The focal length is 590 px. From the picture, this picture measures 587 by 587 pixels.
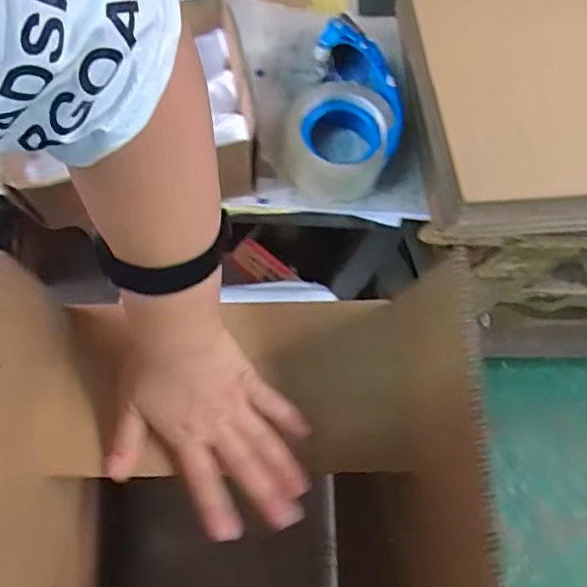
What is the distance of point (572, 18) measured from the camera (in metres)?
0.56

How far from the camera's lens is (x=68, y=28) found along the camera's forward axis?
197 mm

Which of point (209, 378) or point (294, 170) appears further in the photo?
point (294, 170)

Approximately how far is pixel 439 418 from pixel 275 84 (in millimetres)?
357

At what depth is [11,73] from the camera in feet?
0.62

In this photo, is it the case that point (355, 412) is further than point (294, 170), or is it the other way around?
point (294, 170)

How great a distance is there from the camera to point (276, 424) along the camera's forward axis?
1.396ft

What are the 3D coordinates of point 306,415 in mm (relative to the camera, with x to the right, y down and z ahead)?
(8, 92, 445)

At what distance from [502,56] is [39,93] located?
1.578ft

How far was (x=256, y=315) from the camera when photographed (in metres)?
0.47

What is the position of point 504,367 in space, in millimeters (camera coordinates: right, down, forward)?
(464, 165, 1372)

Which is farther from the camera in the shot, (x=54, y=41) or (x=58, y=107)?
(x=58, y=107)

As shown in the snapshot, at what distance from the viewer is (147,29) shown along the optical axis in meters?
0.22

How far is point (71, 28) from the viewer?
198 mm

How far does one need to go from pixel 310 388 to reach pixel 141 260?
18.9 cm

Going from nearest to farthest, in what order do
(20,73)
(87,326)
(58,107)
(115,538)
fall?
(20,73) → (58,107) → (87,326) → (115,538)

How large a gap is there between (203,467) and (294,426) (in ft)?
0.23

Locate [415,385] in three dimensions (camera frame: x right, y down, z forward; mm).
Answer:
(85, 65, 428)

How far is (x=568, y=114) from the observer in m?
0.61

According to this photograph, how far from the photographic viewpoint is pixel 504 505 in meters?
1.21

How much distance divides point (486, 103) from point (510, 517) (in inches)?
36.04

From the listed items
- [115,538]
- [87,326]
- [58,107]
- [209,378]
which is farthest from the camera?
[115,538]

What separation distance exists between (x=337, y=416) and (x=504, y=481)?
3.079 feet
